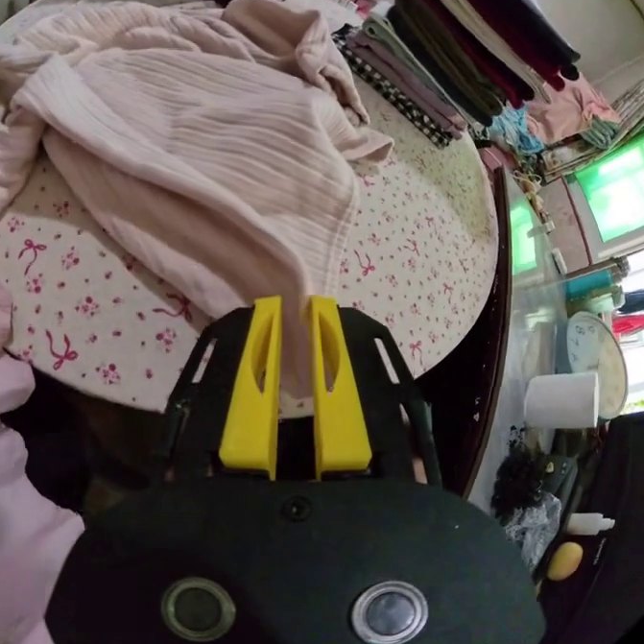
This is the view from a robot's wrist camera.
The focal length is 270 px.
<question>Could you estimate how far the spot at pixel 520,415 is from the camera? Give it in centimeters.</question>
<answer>43.1 cm</answer>
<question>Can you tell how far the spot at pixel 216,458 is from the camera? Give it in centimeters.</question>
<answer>6.1 cm</answer>
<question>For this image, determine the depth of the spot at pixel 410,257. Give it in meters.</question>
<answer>0.369 m</answer>
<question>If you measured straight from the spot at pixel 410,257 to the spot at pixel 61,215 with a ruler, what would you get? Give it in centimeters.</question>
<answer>42.0 cm</answer>
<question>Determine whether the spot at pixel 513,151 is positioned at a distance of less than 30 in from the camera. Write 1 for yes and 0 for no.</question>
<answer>0</answer>
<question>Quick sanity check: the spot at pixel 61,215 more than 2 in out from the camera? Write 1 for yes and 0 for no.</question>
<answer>1</answer>
